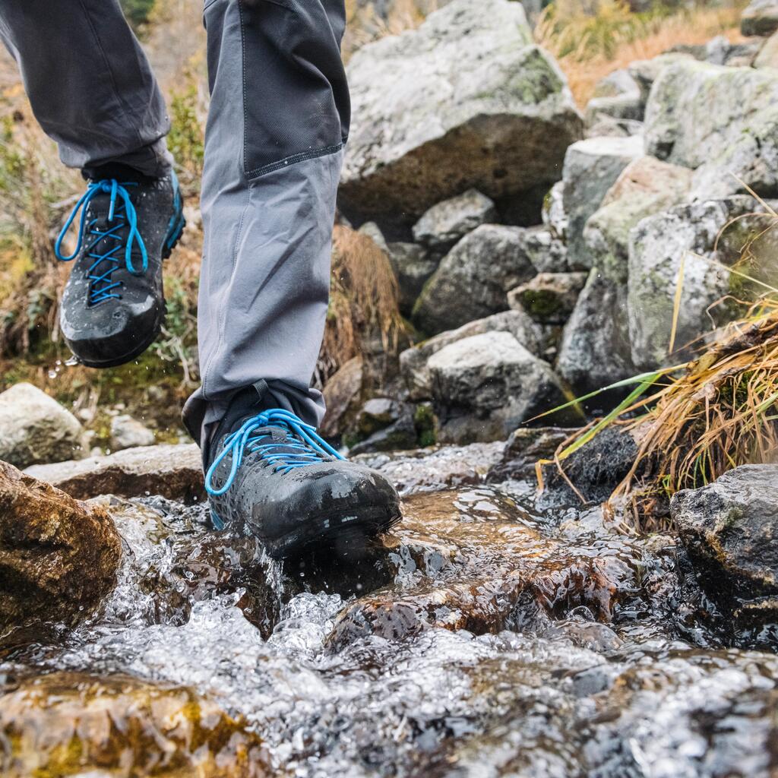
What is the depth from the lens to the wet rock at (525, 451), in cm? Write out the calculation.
Edges: (487, 480), (575, 429)
Actual size across the view ≈ 38.0 cm
Apparent size = sqrt((575 - 487)^2 + (480 - 429)^2) = 102 px
Focal length ≈ 680 px
Depth = focal length * actual size / apparent size = 680 * 38.0 / 102 = 253.3 cm
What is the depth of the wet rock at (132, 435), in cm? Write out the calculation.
Edges: (109, 437), (155, 438)
Actual size across the view ≈ 28.7 cm
Apparent size = sqrt((155 - 109)^2 + (438 - 437)^2) = 46 px
Depth = focal length * actual size / apparent size = 680 * 28.7 / 46 = 424.3 cm
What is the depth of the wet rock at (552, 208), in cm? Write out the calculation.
Edges: (557, 181), (563, 241)
Actual size across the view ≈ 40.1 cm
Apparent size = sqrt((563 - 557)^2 + (241 - 181)^2) = 60 px
Depth = focal length * actual size / apparent size = 680 * 40.1 / 60 = 454.5 cm
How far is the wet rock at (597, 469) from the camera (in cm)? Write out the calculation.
Edges: (548, 489), (633, 436)
Actual size across the view ≈ 31.5 cm
Apparent size = sqrt((633 - 548)^2 + (489 - 436)^2) = 100 px
Depth = focal length * actual size / apparent size = 680 * 31.5 / 100 = 214.2 cm
